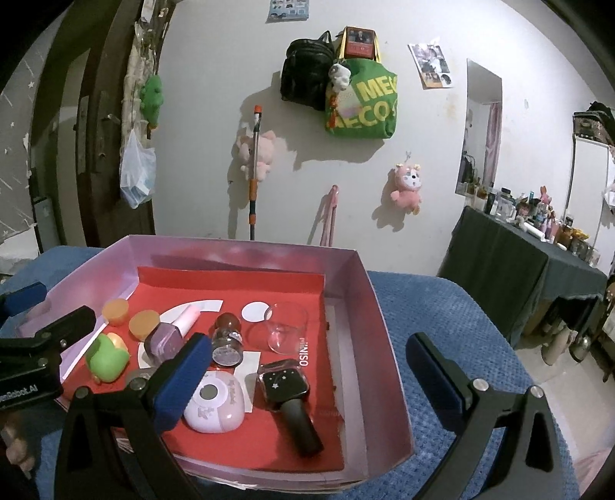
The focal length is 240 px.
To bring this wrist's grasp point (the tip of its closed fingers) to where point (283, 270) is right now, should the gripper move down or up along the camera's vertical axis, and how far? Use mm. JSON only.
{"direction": "up", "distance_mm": 32}

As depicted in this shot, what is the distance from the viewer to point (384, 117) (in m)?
0.83

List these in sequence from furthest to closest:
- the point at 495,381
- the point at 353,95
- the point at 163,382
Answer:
the point at 353,95 → the point at 495,381 → the point at 163,382

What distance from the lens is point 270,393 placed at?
148 mm

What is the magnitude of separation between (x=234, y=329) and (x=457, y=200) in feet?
4.50

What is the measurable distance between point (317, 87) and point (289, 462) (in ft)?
3.60

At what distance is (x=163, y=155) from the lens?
1039 millimetres

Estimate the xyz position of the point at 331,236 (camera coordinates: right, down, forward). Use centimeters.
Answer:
(12.1, -15.7, 121.6)

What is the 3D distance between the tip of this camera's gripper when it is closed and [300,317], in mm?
125

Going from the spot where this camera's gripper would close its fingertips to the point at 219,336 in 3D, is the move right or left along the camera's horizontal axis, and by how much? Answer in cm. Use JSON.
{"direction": "left", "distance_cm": 7.8}

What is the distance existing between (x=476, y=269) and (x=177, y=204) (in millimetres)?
1679

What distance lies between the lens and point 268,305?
0.866ft

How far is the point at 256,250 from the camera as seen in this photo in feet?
0.88

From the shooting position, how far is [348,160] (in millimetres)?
1064

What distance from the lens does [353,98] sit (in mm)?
778

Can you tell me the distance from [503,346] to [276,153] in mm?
1141

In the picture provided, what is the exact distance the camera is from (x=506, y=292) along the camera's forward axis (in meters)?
0.75

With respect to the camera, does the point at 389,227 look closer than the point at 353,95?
No

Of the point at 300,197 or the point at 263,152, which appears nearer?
the point at 263,152

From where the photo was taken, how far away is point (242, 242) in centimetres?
26.4

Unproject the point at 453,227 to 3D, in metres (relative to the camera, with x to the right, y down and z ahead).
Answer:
(0.857, -0.234, 1.195)

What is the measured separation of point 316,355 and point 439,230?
4.204 ft

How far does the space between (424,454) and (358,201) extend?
3.779 ft

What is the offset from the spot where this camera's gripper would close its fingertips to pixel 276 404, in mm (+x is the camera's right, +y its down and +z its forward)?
(-24, 61, 16)

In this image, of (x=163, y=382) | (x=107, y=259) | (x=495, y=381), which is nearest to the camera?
(x=163, y=382)

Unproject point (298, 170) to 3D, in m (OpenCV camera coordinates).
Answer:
(-0.051, -0.472, 1.093)

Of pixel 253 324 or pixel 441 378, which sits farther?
pixel 253 324
